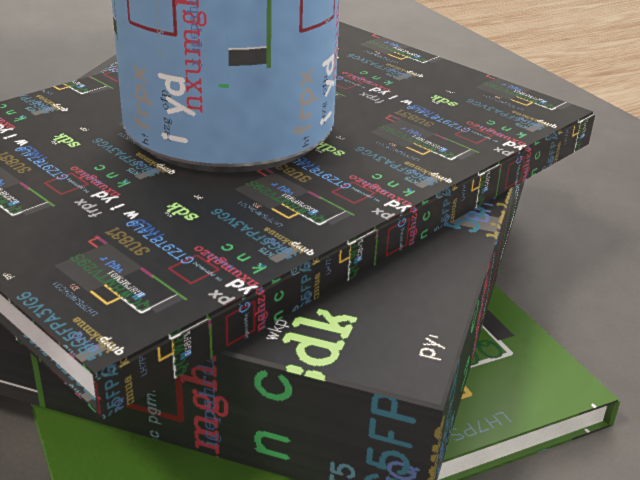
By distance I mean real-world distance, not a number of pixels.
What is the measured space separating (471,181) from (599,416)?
7.8 cm

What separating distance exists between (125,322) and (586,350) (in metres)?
0.160

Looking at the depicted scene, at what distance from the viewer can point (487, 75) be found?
327 mm

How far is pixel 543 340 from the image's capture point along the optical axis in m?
0.273

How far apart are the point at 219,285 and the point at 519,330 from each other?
11.2 centimetres

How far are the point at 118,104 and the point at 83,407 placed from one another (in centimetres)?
10.8

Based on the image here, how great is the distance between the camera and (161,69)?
0.780ft

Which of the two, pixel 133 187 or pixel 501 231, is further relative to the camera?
pixel 501 231

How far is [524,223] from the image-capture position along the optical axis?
353 mm

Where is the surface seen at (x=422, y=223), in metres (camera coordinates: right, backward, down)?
(0.029, -0.248, -0.005)

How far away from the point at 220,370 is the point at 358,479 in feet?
0.141

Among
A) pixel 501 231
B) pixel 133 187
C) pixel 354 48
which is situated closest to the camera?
pixel 133 187

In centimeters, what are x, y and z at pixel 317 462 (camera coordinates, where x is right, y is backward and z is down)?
(-0.1, -21.4, 5.4)

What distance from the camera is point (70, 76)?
463 mm

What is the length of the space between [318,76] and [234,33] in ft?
0.103

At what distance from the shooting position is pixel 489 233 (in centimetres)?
25.5

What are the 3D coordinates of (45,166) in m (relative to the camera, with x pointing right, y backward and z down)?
(-0.080, -0.254, -0.021)

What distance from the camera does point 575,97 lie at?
0.465 m

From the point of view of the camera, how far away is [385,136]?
280mm

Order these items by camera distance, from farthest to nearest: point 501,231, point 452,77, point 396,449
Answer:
point 452,77 → point 501,231 → point 396,449

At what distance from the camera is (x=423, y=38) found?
1.753ft

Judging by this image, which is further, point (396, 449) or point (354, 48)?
point (354, 48)

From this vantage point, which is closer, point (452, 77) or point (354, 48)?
point (452, 77)
